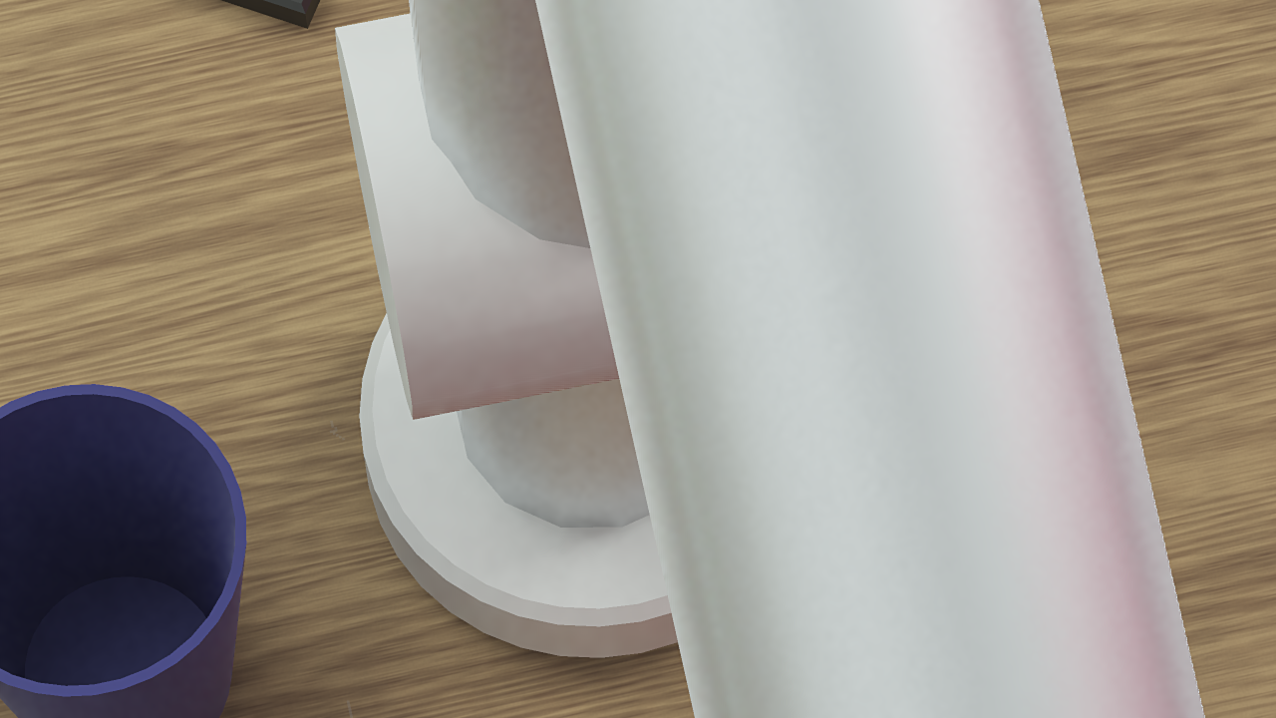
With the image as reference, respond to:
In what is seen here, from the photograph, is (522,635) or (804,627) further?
(522,635)

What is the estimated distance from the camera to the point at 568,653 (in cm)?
132.1

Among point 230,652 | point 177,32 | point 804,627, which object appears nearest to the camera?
point 804,627

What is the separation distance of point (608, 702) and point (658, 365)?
0.627 metres

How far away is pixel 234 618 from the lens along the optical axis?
4.103ft

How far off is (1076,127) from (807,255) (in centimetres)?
71.8

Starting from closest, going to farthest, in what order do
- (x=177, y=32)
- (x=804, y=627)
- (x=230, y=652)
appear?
(x=804, y=627)
(x=230, y=652)
(x=177, y=32)

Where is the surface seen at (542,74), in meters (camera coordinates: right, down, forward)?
(-0.022, -0.067, 1.065)

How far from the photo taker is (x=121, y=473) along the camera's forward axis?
127.8 cm

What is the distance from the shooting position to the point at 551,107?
107.8 centimetres

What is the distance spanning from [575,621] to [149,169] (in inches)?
8.25

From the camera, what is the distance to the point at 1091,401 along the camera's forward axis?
2.292 feet

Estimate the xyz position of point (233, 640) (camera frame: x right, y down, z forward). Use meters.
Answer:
(-0.114, 0.079, 1.273)

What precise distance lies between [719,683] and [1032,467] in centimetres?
6.0

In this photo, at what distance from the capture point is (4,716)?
132.1 cm

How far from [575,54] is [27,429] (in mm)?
564

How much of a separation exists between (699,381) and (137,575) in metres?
0.657

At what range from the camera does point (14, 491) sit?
4.166 feet

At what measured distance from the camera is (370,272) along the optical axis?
1376 millimetres

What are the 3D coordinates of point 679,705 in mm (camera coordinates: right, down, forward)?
(12, 101, 1321)

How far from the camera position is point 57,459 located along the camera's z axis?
4.161ft
